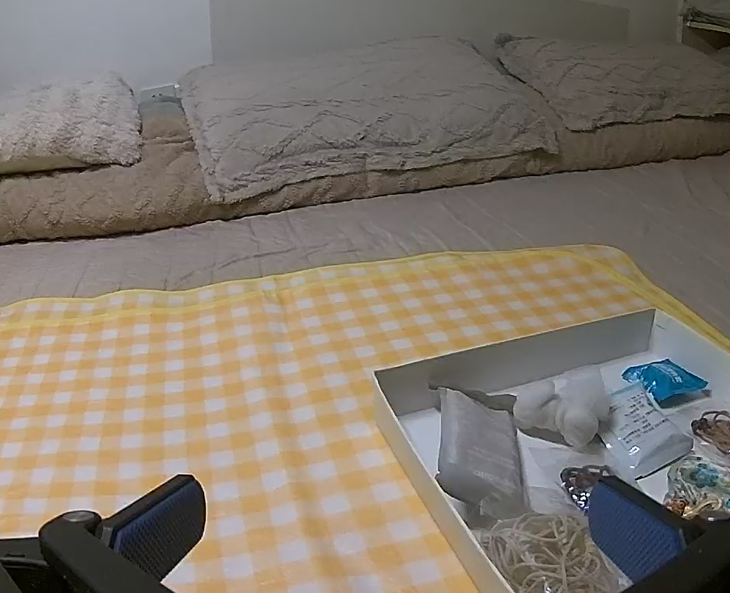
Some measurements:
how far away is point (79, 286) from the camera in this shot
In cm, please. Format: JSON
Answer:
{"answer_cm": 74.8}
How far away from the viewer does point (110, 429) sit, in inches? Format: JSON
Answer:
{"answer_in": 19.1}
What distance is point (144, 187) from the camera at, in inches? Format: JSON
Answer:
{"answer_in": 37.1}
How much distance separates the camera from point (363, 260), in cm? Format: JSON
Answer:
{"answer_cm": 80.4}
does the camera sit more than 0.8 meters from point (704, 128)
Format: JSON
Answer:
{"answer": true}
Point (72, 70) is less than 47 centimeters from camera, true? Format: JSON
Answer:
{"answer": false}
